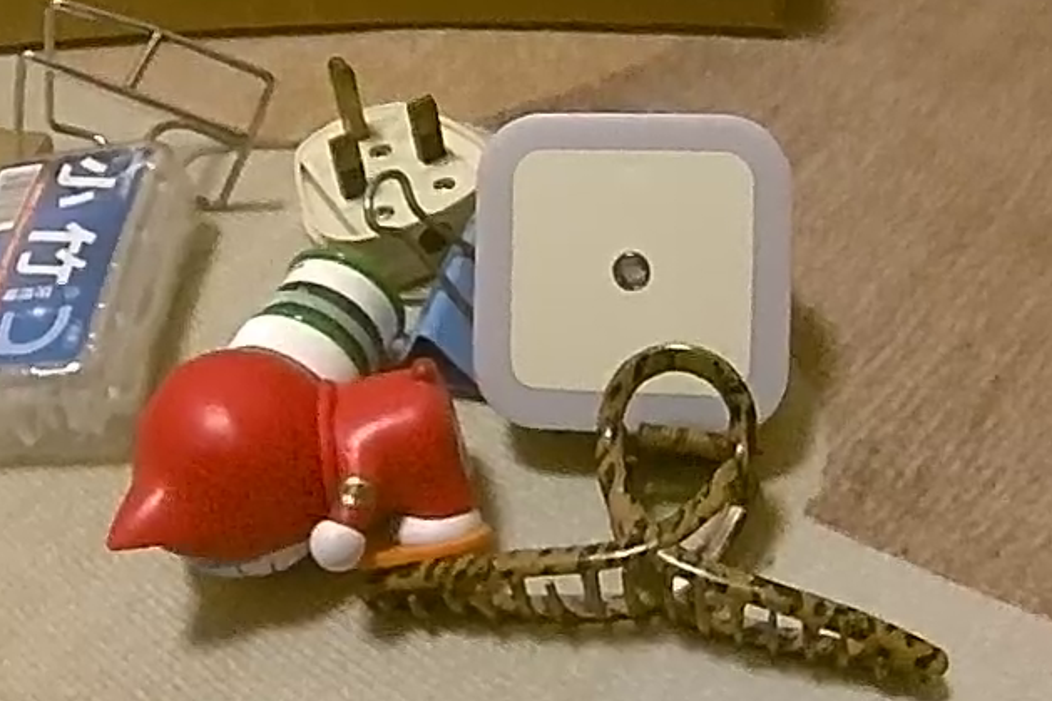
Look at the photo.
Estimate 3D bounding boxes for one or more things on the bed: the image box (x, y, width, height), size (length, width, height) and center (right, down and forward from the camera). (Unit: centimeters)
- red figurine toy: [109, 246, 383, 330], [8.2, 6.2, 4.0], [-3.4, 1.9, 24.9] cm

